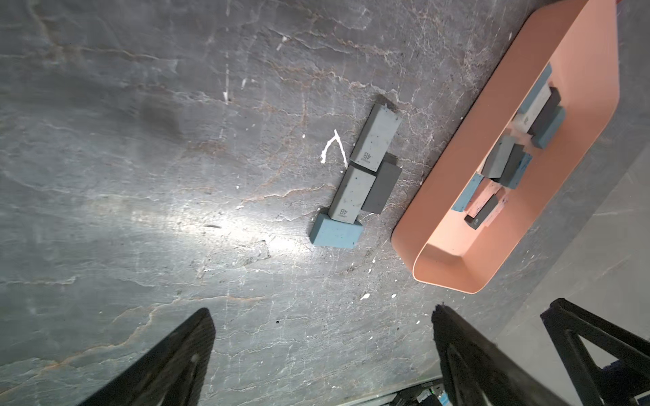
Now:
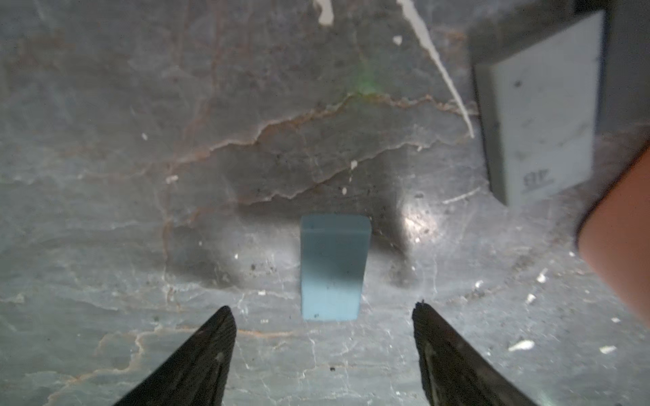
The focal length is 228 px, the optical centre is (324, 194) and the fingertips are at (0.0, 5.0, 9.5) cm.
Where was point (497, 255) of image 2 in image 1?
[360, 250]
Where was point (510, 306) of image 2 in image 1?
[362, 275]
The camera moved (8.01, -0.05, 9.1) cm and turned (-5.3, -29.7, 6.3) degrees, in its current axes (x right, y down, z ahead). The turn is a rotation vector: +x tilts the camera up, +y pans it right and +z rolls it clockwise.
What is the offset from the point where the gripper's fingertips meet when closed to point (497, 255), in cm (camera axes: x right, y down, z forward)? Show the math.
Same point in image 1: (360, 250)
Lens distortion: small, but non-square pixels can throw off triangulation
Estimated depth ≈ 9.5 cm
Right of the camera ≈ 7.3 cm
Down from the camera ≈ 2.4 cm
From the fingertips = (right, down, depth) - fingertips = (7.3, 2.4, 9.5) - (0.0, 5.0, 9.5) = (7.3, -2.6, 0.0) cm
Between the fingers? no
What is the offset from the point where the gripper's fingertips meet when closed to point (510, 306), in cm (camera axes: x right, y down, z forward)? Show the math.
Same point in image 1: (362, 275)
Lens distortion: small, but non-square pixels can throw off triangulation
Estimated depth ≈ 11.0 cm
Right of the camera ≈ 9.0 cm
Down from the camera ≈ 5.1 cm
From the fingertips = (right, down, depth) - fingertips = (9.0, 5.1, 11.0) - (0.0, 5.0, 9.5) = (9.0, 0.1, 1.5) cm
Between the fingers? no
